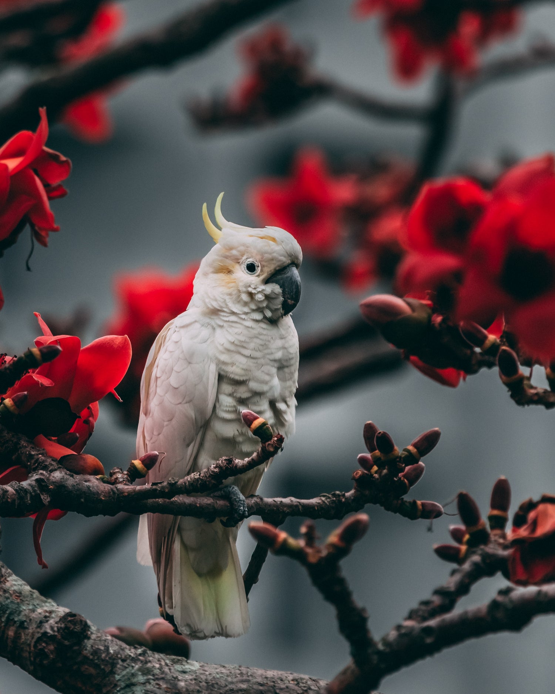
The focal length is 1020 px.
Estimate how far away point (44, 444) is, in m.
0.950
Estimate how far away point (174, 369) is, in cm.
111.5
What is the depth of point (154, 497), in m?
0.880
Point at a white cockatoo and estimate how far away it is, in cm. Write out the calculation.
Location: (209, 409)
Opposite edges: (182, 631), (248, 228)
Apparent span = sqrt((248 - 182)^2 + (631 - 228)^2) = 408 px
Physical span ≈ 44.0 cm
Depth = focal length * physical span / apparent span = 1020 * 44.0 / 408 = 110.0 cm
